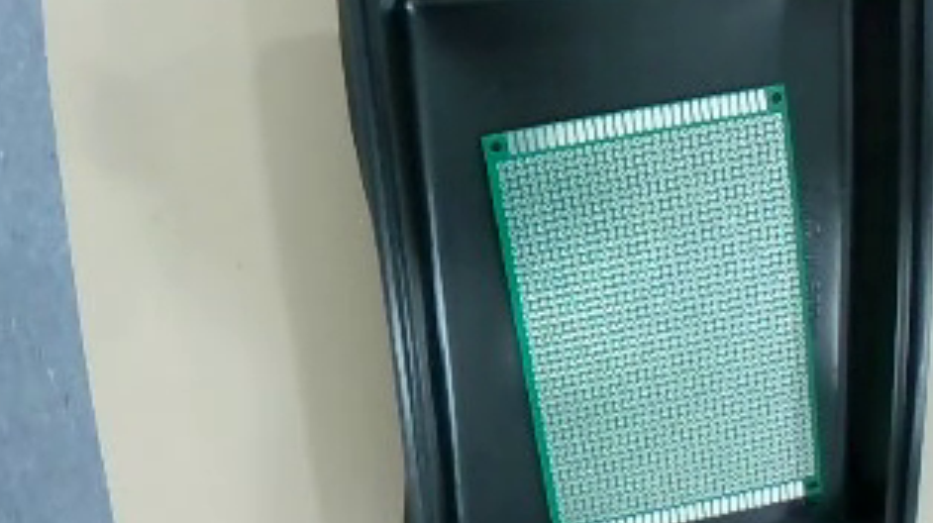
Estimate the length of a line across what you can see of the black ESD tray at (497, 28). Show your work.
Physical size: about 13.2 cm
Opposite edges: (388, 307), (927, 260)
Size in the image = sqrt((927 - 388)^2 + (307 - 260)^2) = 541 px
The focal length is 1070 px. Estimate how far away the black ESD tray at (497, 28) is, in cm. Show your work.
Distance from the camera = focal length * physical size / size in the image = 1070 * 13.2 / 541 = 26.1 cm
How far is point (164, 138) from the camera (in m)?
0.265
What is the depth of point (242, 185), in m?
0.270
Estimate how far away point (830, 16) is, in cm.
25.9
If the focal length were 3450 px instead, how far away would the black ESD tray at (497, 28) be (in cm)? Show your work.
Distance from the camera = focal length * physical size / size in the image = 3450 * 13.2 / 541 = 84.2 cm
